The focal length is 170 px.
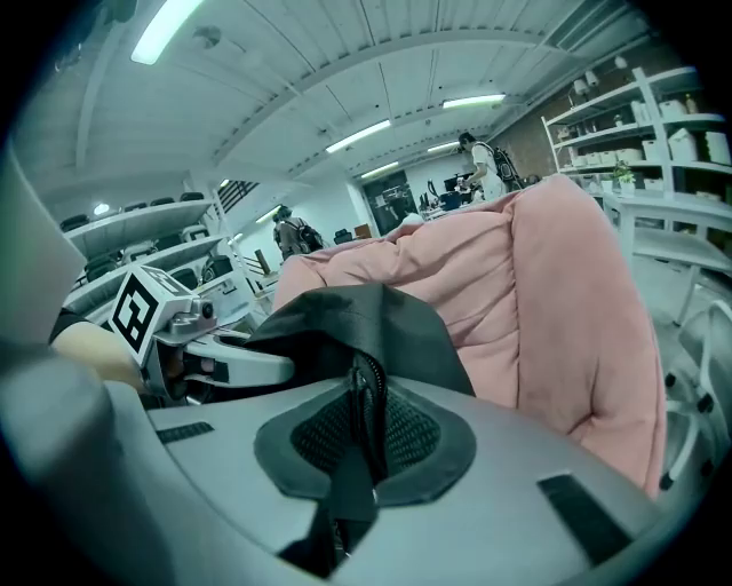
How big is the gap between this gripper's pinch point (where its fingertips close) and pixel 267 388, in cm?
9.4

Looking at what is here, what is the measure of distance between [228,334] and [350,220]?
469.5 centimetres

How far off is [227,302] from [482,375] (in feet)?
7.224

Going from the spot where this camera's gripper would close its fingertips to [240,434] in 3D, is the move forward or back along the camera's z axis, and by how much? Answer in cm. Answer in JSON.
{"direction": "back", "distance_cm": 6.6}

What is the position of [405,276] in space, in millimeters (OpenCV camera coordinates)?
(65, -27, 291)

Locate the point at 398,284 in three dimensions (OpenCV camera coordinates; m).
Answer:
(0.055, -0.014, 0.300)

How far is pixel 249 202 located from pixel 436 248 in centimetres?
553.6

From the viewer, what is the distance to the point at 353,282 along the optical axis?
1.111 feet

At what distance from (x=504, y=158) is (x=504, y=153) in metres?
0.055

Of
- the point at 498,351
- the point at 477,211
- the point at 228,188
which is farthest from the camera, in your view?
the point at 228,188

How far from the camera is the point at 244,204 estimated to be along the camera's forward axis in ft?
12.974

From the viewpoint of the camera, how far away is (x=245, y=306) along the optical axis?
174.4 centimetres

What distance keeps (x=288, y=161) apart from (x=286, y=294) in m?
4.106

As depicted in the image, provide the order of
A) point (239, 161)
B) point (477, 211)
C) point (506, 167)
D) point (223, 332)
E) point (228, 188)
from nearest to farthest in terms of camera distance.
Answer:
point (223, 332), point (477, 211), point (506, 167), point (239, 161), point (228, 188)

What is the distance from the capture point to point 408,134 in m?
3.444

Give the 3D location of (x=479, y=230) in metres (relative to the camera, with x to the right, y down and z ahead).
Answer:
(0.180, -0.098, 0.240)

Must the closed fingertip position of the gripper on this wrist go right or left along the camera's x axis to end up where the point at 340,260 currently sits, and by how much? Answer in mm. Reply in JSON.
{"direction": "left", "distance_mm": 52}

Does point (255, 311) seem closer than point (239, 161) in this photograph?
Yes

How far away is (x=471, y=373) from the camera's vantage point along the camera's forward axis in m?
0.247

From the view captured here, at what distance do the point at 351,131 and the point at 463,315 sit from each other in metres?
4.121

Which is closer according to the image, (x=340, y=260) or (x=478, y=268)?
(x=478, y=268)

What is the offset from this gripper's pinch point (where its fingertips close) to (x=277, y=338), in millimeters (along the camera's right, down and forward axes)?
(-74, -11, 37)

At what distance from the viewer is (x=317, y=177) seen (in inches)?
161.49

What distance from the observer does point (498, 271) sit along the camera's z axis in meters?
0.234

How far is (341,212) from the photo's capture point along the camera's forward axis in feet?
14.360

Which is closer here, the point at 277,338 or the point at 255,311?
the point at 277,338

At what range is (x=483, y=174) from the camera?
4.699ft
